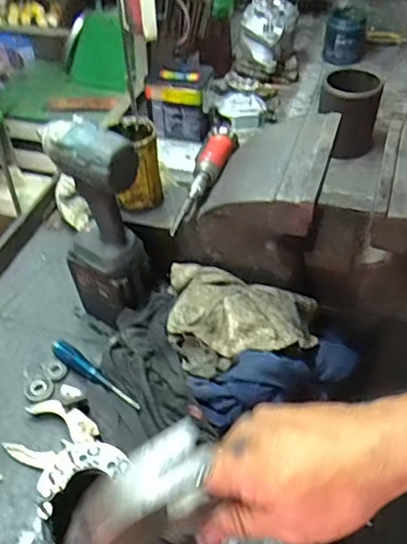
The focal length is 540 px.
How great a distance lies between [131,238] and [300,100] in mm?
736

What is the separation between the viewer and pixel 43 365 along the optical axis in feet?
2.60

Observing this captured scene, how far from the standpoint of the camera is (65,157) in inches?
24.95

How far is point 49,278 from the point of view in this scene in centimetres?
95.7

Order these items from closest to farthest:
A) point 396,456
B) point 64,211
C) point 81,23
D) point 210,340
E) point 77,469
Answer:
point 396,456 → point 77,469 → point 210,340 → point 64,211 → point 81,23

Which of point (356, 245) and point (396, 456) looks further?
point (356, 245)

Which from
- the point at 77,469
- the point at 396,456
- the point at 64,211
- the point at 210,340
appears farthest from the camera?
the point at 64,211

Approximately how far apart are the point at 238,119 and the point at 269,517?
1.00 m

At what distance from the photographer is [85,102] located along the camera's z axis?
4.560 feet

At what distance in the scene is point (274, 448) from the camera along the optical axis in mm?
326

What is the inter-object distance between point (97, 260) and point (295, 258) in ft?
0.89

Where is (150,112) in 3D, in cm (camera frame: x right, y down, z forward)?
(-10.9, -32.2, 112.9)

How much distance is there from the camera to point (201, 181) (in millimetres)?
754

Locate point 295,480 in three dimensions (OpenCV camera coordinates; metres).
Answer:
(0.055, 0.124, 0.312)

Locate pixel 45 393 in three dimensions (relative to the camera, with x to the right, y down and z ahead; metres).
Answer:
(-0.229, 0.176, 0.756)

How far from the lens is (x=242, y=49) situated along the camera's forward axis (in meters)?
1.31

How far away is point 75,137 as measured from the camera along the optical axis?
0.63 m

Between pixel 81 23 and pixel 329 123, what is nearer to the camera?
pixel 329 123

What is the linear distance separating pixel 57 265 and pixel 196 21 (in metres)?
0.57

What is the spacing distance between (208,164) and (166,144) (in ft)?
1.33

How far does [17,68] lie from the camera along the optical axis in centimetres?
171.2

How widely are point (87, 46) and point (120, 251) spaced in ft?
2.87

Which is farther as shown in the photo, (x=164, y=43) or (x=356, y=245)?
(x=164, y=43)
